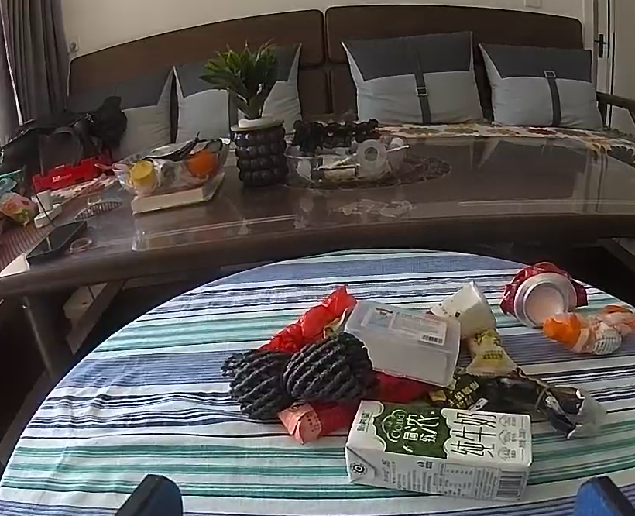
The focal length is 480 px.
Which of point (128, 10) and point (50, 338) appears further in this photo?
point (128, 10)

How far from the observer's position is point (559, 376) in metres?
0.367

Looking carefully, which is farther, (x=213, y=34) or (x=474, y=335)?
(x=213, y=34)

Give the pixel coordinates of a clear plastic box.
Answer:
(405, 342)

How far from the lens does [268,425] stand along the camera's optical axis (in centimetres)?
35.3

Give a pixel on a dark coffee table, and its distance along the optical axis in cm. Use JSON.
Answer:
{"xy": [386, 212], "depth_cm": 70.6}

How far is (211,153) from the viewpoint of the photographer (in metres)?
0.877

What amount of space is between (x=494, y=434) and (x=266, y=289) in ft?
1.194

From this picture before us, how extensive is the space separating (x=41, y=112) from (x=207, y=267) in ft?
6.636

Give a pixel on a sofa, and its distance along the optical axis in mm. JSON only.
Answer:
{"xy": [424, 65], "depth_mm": 1971}

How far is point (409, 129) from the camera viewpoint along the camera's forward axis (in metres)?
1.864

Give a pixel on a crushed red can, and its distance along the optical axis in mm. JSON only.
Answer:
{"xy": [544, 291], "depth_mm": 426}

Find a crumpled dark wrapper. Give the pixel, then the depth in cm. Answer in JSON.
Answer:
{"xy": [548, 402], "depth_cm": 30.0}

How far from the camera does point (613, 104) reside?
1860 millimetres

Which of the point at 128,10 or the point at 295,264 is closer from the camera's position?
the point at 295,264

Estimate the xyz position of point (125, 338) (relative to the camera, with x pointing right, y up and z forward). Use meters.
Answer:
(-0.223, -0.084, 0.509)

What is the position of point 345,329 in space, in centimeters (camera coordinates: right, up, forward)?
(2.1, -5.4, 35.4)

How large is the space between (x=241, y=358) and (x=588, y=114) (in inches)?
86.03

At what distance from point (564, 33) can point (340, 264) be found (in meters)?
2.166

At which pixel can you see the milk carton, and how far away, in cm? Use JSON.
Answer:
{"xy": [440, 450], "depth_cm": 26.4}

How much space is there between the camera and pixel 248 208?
31.64 inches

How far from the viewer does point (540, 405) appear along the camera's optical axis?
0.305 metres

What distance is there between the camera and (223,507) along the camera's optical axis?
28.3 cm
